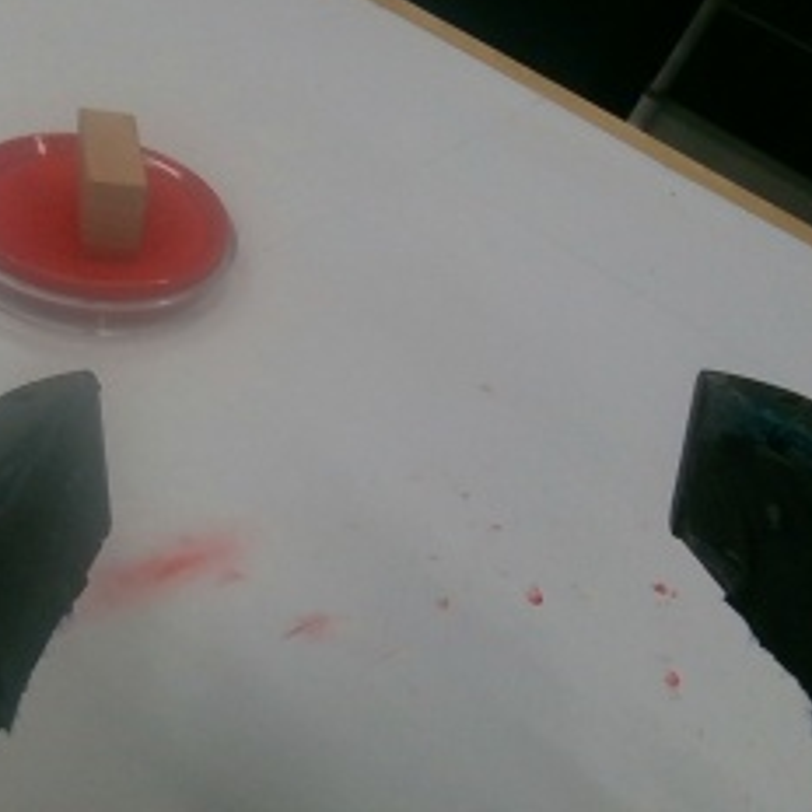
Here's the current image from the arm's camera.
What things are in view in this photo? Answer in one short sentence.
A wooden block on a round red dish, two dark gripper fingers, and a white tabletop with red marks are in view.
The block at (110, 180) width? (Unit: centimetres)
Approx. 1.6 cm.
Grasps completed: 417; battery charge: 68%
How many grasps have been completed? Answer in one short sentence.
417 grasps have been completed.
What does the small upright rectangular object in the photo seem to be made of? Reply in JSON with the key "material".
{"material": "wood"}
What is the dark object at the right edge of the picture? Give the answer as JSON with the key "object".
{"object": "gripper finger"}
